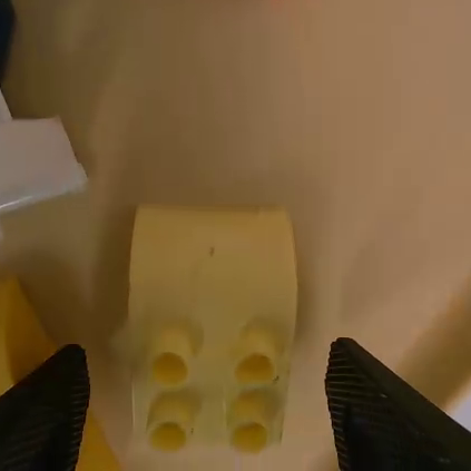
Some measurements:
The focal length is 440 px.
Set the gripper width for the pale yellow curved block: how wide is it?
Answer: 3 centimetres
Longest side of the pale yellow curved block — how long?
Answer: 5 centimetres
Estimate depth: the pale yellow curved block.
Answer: 8 centimetres
